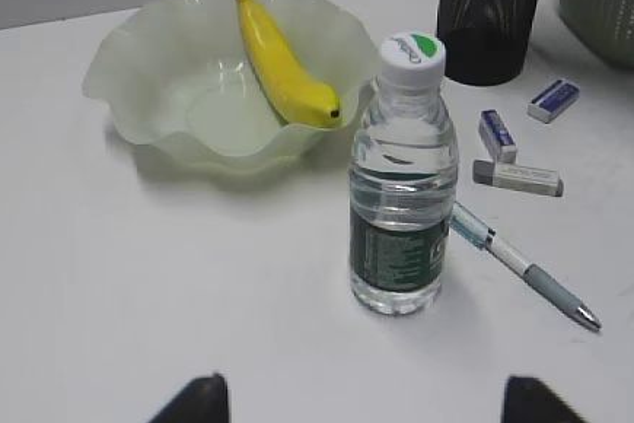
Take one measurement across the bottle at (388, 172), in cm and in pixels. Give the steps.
Physical size: about 5.5 cm
Endpoints: (350, 169), (457, 178)
Apparent size = sqrt((457 - 350)^2 + (178 - 169)^2) = 107 px
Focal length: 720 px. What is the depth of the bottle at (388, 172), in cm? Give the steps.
Distance from the camera = focal length * physical size / apparent size = 720 * 5.5 / 107 = 37.0 cm
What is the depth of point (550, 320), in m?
0.43
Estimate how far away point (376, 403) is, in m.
0.40
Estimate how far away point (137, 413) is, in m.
0.39
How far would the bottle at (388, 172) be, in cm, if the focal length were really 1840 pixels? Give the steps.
Distance from the camera = focal length * physical size / apparent size = 1840 * 5.5 / 107 = 94.6 cm
